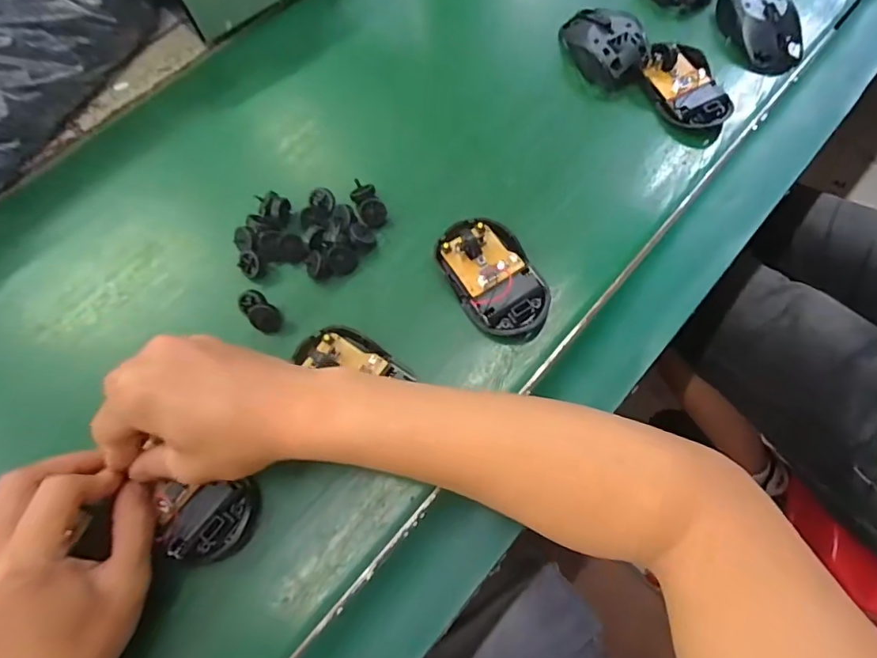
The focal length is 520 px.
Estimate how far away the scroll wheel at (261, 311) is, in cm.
36.0
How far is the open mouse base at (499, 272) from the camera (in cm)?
37.3
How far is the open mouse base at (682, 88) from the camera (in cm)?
43.0
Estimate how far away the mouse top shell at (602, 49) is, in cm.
44.5
